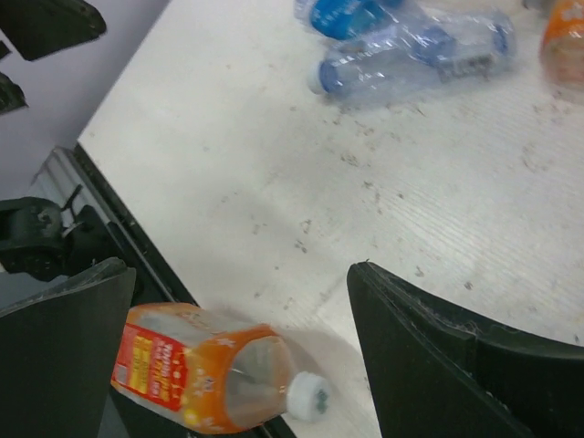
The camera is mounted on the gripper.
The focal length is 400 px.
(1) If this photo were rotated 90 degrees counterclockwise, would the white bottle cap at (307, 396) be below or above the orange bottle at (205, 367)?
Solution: above
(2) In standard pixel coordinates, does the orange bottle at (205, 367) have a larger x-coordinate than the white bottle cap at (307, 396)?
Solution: no
